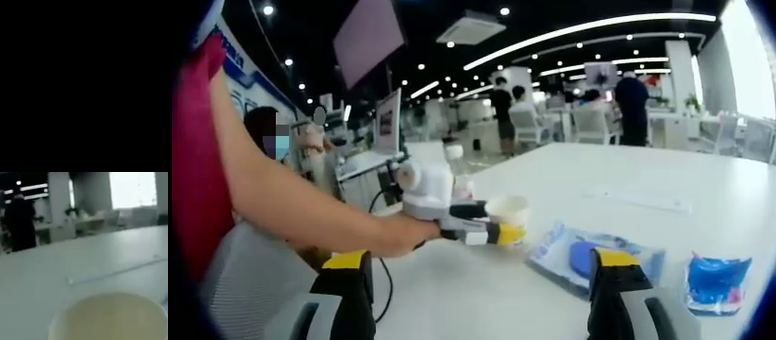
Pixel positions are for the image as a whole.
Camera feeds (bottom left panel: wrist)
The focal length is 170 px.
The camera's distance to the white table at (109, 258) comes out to 1.6 ft.
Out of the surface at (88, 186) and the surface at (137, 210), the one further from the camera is the surface at (88, 186).
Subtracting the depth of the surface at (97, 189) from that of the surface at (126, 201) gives -4.2 ft.
